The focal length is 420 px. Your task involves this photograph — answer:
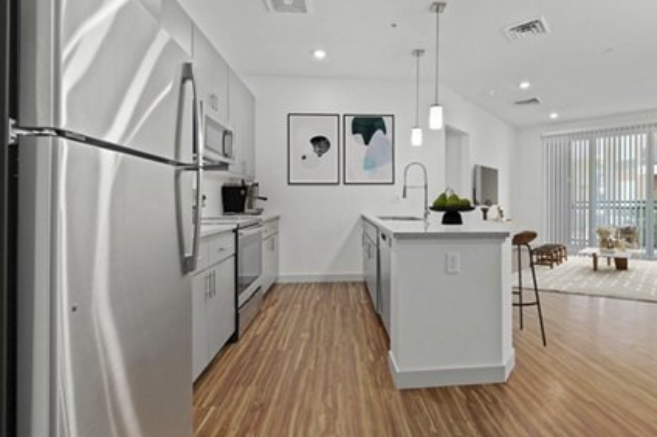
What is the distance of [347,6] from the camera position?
3646 mm

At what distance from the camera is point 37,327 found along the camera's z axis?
108 cm

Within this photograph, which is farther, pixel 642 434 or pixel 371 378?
pixel 371 378

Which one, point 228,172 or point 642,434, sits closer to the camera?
point 642,434

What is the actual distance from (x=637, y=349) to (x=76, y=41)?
377 centimetres

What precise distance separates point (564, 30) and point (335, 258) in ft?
12.7

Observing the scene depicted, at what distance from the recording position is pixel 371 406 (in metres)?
2.32

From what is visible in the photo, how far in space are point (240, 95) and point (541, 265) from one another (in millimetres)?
5372

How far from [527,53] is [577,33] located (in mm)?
679

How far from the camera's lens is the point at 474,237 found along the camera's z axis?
2.52 meters

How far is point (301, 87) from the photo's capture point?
5.83 meters

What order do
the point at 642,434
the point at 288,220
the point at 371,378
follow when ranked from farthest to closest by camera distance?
the point at 288,220 > the point at 371,378 > the point at 642,434

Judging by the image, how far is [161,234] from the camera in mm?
1632

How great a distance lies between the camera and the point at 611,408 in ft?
7.03

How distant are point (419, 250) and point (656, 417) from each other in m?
1.49

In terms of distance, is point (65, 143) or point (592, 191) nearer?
point (65, 143)

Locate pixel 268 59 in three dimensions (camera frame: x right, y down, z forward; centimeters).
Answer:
(-70, -195, 516)

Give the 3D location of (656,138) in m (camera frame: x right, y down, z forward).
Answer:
(6.23, -1.51, 7.23)

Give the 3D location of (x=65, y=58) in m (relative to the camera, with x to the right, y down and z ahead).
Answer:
(-0.62, -0.39, 1.08)

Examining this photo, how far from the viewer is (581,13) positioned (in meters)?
3.55

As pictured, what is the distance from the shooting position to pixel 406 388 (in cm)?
252

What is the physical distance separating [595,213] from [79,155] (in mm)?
9314

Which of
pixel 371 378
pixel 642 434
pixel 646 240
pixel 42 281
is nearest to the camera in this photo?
pixel 42 281
